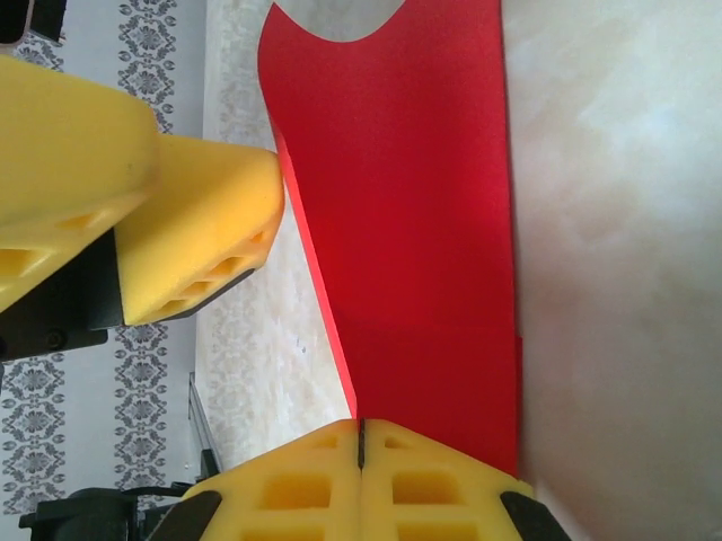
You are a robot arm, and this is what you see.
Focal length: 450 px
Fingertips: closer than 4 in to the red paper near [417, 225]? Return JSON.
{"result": true}
